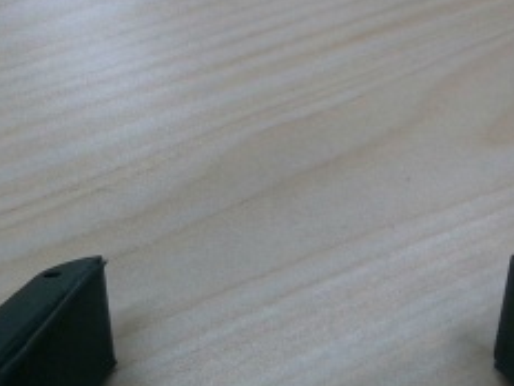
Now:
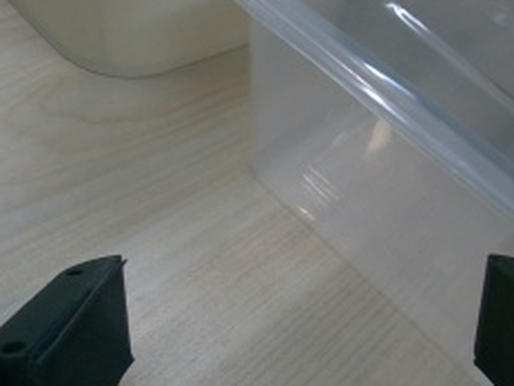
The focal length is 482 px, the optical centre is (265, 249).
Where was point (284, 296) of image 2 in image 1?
out of view
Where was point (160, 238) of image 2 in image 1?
out of view
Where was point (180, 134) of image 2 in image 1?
out of view
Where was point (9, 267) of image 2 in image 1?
out of view
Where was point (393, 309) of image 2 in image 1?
out of view
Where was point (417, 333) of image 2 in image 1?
out of view
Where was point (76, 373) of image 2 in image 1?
on the gripper
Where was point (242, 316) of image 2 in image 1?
out of view
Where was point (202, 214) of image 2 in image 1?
out of view
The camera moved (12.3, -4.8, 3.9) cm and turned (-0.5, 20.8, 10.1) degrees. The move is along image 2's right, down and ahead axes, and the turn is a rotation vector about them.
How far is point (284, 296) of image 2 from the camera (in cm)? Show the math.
In image 1: out of view, so can't triangulate
Depth by eye ≈ 13.5 cm
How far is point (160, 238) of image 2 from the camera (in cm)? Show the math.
In image 1: out of view, so can't triangulate
Depth by eye ≈ 13.5 cm
